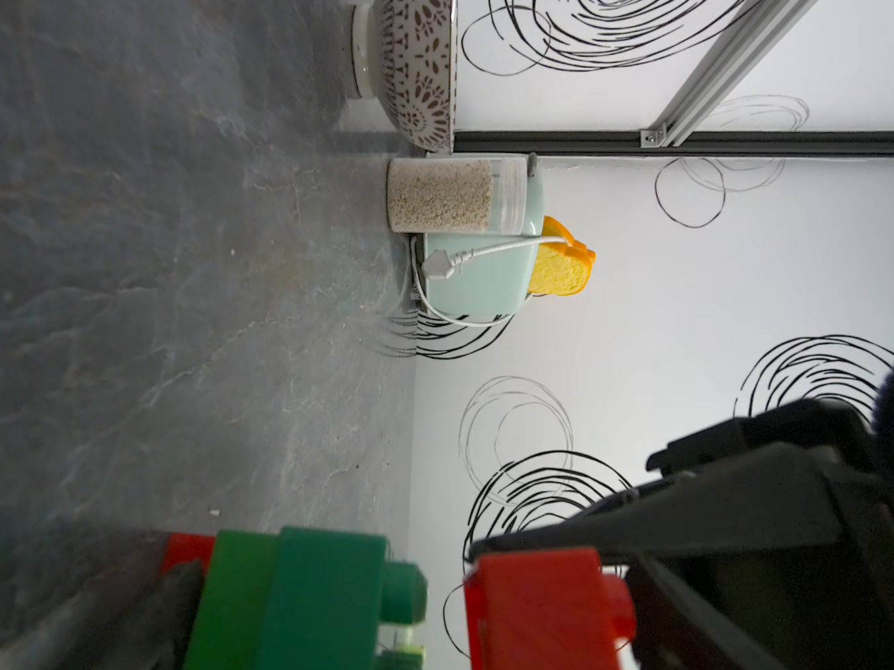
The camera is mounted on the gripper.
<question>Side offset from my fingertips to the red brick @ (538, 631) in mm? Roughly is fine.</question>
<answer>Right by 19 mm</answer>
